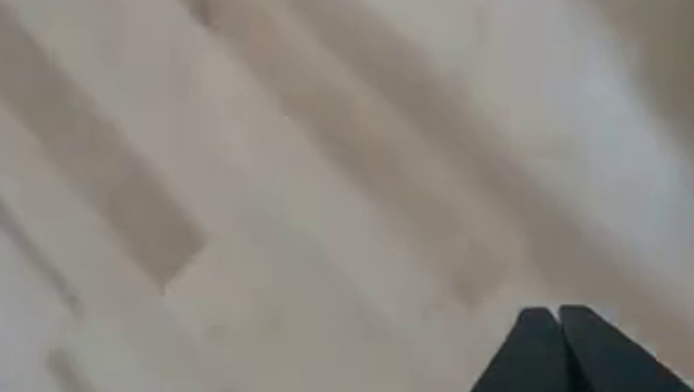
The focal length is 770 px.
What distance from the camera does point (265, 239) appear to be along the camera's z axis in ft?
1.604

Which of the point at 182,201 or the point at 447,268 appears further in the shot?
the point at 182,201

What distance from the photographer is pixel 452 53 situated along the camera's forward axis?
46.5cm

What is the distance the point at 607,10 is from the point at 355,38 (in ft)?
0.513

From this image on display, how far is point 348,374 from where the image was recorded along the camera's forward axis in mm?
459

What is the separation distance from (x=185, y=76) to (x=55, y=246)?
0.463ft

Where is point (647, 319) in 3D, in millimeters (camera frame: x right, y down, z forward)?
(167, 69, 405)

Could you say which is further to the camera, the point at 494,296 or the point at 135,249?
the point at 135,249

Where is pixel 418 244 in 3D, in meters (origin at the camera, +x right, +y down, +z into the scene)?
(0.044, 0.029, 0.456)

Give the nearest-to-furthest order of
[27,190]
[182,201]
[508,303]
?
1. [508,303]
2. [182,201]
3. [27,190]

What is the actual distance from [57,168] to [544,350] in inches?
20.03

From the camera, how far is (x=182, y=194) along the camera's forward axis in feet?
1.684

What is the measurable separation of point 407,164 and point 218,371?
0.565 ft

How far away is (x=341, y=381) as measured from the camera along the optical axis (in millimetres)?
461

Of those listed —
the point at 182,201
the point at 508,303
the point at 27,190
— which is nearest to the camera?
the point at 508,303

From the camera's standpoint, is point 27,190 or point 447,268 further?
point 27,190

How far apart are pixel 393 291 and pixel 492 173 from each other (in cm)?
9.1

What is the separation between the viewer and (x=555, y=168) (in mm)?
434

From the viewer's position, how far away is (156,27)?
539 millimetres

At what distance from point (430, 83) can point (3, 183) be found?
302 millimetres

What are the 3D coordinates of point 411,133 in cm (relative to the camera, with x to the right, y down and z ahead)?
(4.1, -3.8, 46.7)

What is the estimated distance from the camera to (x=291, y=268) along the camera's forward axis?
0.481 m

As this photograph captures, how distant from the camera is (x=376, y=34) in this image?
1.588 ft
